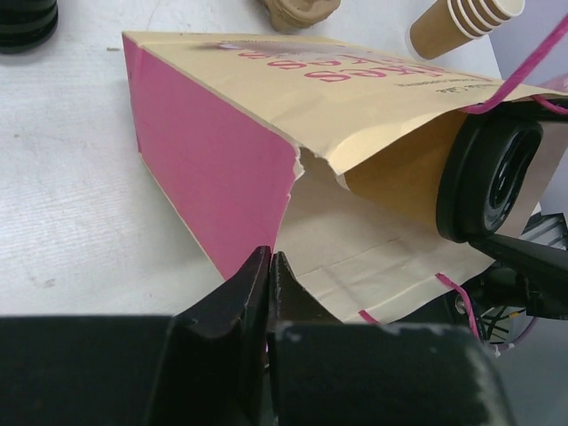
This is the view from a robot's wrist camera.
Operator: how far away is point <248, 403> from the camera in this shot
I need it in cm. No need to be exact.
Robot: 7 cm
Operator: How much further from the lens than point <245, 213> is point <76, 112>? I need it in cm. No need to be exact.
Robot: 17 cm
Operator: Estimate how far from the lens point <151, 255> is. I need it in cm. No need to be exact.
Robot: 34 cm
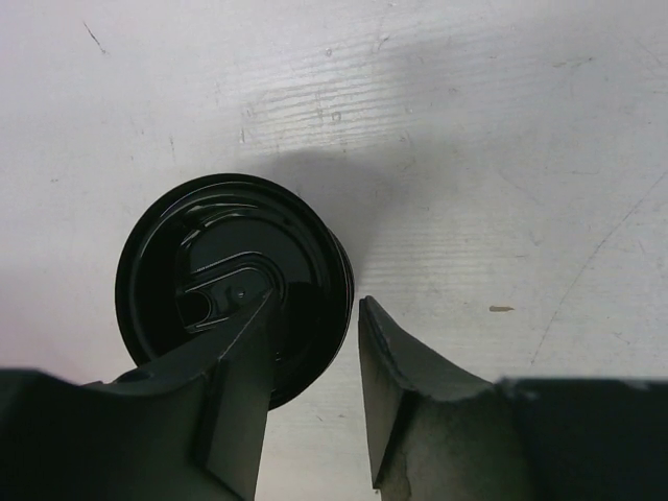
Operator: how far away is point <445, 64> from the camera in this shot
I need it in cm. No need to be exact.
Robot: 18 cm
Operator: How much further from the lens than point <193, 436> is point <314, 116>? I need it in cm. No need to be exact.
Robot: 14 cm
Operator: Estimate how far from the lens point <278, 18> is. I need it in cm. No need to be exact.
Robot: 19 cm
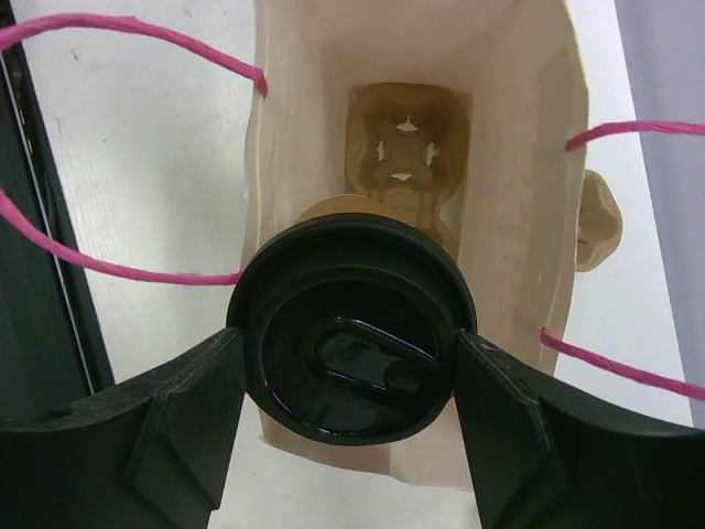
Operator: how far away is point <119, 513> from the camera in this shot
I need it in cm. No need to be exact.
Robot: 7 cm
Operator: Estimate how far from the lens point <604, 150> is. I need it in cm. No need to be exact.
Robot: 57 cm
